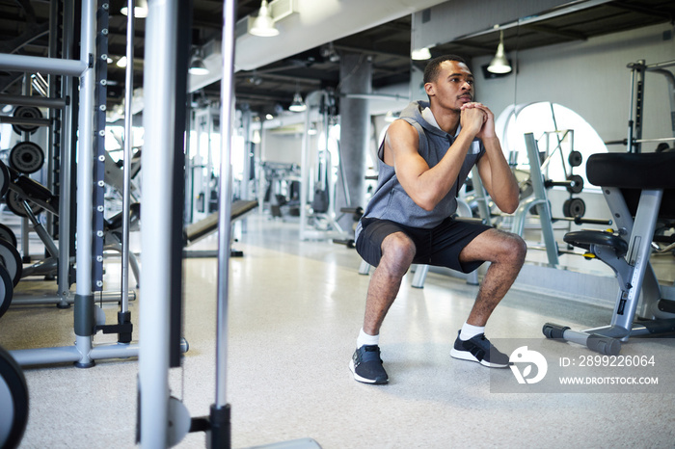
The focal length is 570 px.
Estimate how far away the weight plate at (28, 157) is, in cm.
352.0
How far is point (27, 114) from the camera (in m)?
3.695
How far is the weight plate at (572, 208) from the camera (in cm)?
474.2
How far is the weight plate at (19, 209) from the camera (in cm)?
346.3
